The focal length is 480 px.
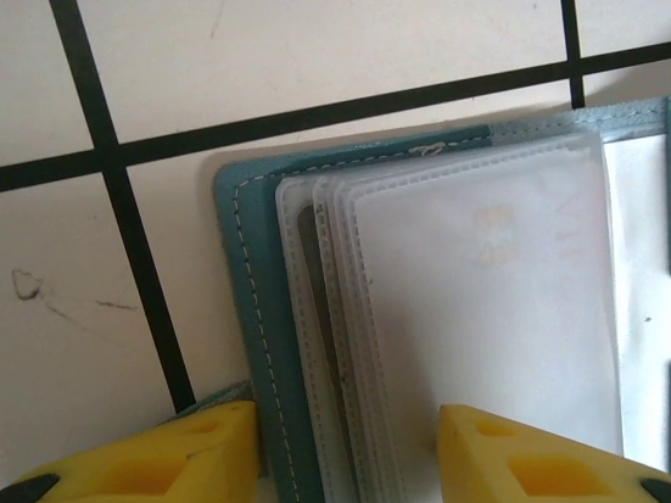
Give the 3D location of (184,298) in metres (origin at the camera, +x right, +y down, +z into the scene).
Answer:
(-0.028, 0.009, 0.088)

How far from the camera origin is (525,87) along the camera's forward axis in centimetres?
10.5

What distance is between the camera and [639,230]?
11.1 centimetres

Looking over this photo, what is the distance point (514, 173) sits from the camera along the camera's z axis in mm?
93

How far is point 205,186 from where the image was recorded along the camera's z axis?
8.7cm

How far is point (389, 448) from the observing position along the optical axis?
0.091 metres

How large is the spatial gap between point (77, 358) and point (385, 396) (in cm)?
5.5

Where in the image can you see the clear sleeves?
(477, 308)

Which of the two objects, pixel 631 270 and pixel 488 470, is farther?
pixel 631 270

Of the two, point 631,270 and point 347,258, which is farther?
point 631,270

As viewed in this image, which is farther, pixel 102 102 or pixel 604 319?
pixel 604 319

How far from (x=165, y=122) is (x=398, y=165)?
42 millimetres

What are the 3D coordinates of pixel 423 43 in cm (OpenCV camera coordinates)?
(1.8, -4.2, 9.6)

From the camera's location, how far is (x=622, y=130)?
10.7 centimetres

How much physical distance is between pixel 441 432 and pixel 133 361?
58 millimetres

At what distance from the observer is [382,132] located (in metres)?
0.096

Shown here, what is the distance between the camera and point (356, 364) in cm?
8.8

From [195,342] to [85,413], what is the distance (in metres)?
0.022
